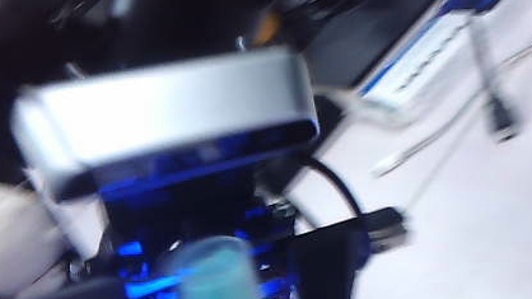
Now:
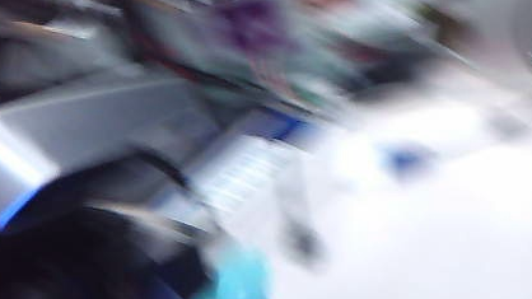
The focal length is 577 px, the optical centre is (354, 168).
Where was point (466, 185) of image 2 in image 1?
out of view
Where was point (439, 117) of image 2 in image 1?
out of view
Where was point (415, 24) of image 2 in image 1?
out of view
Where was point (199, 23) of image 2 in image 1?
out of view
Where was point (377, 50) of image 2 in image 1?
out of view
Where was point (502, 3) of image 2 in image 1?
out of view
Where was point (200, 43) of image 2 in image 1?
out of view
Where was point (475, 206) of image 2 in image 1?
out of view
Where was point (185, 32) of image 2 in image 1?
out of view
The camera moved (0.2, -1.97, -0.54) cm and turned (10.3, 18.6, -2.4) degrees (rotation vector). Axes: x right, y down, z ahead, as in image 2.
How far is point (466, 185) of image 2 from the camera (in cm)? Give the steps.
Same point in image 1: out of view, so can't triangulate
Depth by eye ≈ 46.6 cm
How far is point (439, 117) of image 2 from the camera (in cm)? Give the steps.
Same point in image 1: out of view, so can't triangulate
Depth by eye ≈ 55.1 cm
